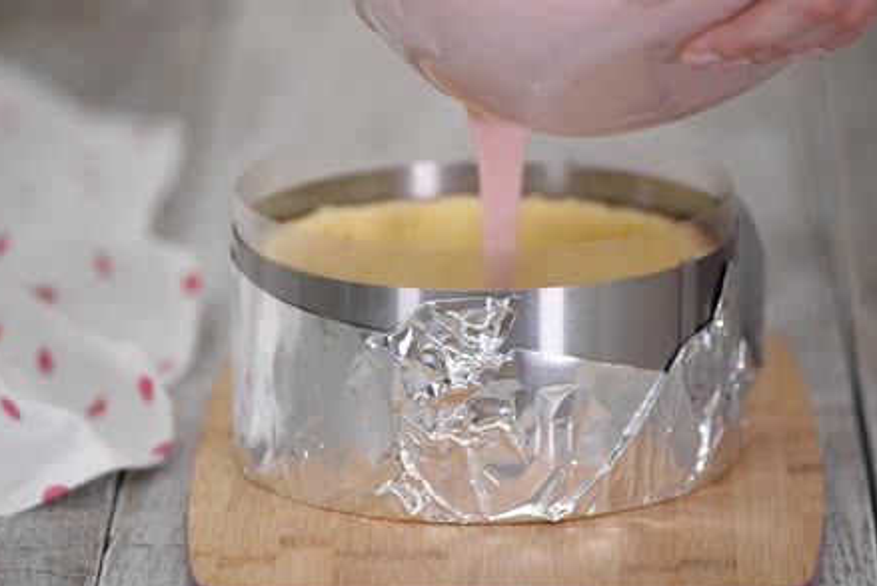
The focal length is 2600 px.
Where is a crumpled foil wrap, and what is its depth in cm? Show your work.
Location: (478, 413)
Edge pixels: (234, 405), (738, 429)
Size in the image = √((738 - 234)² + (429 - 405)²) = 505 px
True size ≈ 17.5 cm
Depth = focal length × true size / size in the image = 2600 × 17.5 / 505 = 90.1 cm
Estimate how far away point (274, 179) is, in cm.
100.2
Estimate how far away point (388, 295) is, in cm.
89.0
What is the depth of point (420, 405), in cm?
88.9
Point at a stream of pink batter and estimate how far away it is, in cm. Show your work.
Location: (500, 195)
Edge pixels: (498, 121), (500, 289)
Size in the image = √((500 - 498)² + (289 - 121)²) = 168 px
True size ≈ 6.1 cm
Depth = focal length × true size / size in the image = 2600 × 6.1 / 168 = 94.4 cm
